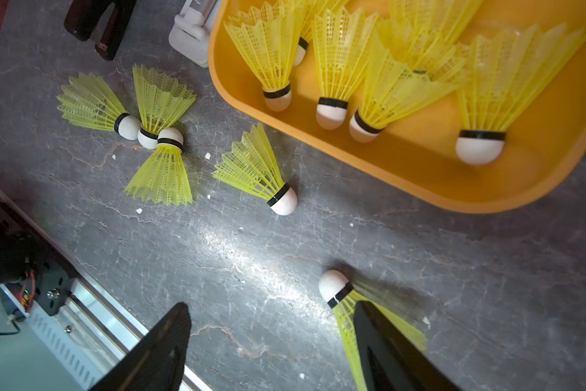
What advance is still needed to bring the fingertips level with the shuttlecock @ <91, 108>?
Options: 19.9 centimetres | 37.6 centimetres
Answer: 19.9 centimetres
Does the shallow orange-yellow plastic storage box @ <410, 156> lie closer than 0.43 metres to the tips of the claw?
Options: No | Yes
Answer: Yes
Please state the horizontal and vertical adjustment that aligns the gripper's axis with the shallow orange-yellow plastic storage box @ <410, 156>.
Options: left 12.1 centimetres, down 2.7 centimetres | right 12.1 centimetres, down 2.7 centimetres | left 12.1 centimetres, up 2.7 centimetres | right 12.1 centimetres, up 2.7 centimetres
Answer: right 12.1 centimetres, up 2.7 centimetres
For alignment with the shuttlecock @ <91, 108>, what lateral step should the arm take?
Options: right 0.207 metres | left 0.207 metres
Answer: left 0.207 metres
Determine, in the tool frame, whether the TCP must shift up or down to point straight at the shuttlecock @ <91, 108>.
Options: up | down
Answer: up
